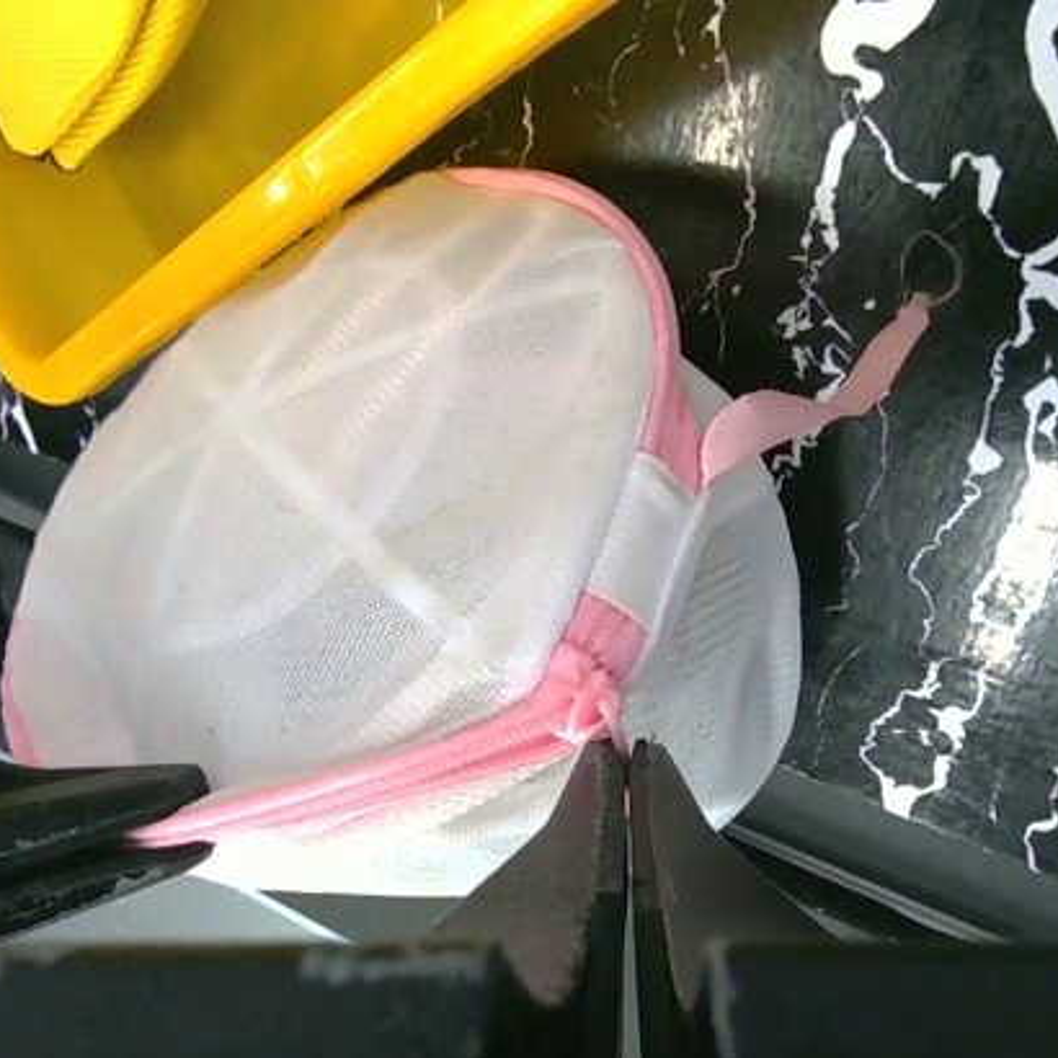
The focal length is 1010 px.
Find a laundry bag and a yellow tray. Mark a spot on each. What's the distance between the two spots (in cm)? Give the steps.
Laundry bag: pixel (421, 530), depth ≈ 16.4 cm
Yellow tray: pixel (290, 101), depth ≈ 26.1 cm
Gap in the image plane ≈ 13.4 cm
Depth gap = 26.1 - 16.4 = 9.7 cm
Straight-line distance = √(gap in the image plane² + depth gap²) = √(13.4² + 9.7²) = 16.5 cm
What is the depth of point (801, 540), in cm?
25.6
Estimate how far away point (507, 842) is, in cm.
17.0
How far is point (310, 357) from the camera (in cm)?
18.3
